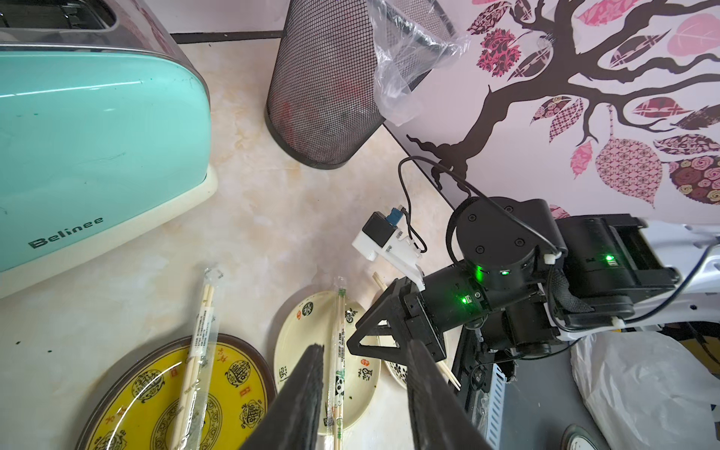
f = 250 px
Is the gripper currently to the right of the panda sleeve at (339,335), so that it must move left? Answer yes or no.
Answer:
yes
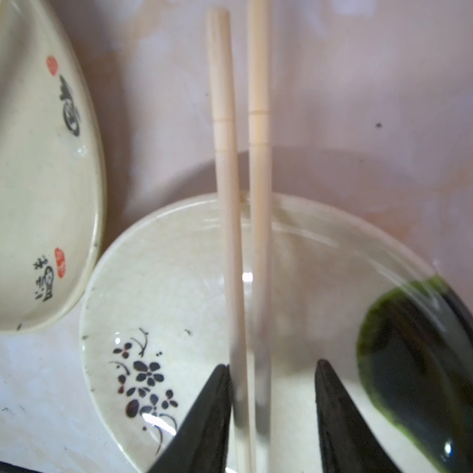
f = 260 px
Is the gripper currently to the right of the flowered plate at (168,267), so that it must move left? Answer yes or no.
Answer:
yes
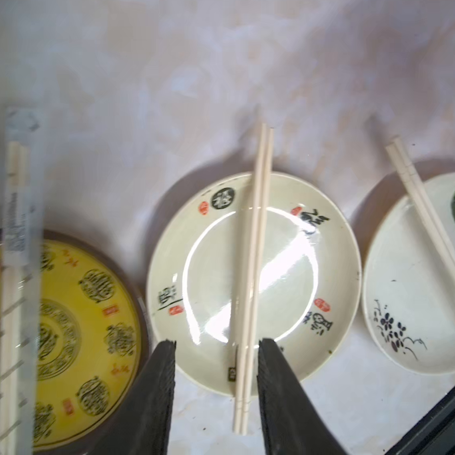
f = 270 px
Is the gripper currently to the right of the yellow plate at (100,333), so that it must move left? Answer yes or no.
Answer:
yes
